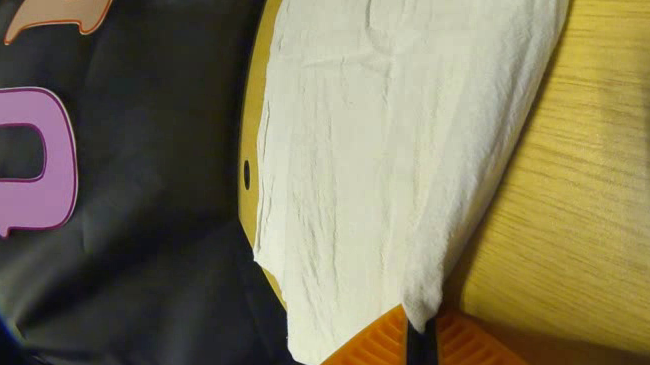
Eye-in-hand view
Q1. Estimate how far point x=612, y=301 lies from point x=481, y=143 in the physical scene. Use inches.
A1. 2.7 inches

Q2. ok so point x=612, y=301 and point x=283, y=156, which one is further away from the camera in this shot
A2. Point x=283, y=156

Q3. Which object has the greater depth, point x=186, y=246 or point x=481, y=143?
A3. Point x=186, y=246

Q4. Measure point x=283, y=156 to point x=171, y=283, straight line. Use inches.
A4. 18.6 inches

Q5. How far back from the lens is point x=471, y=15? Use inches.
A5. 3.6 inches

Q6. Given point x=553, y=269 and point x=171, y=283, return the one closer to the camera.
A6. Point x=553, y=269

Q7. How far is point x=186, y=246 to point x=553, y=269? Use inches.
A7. 25.8 inches

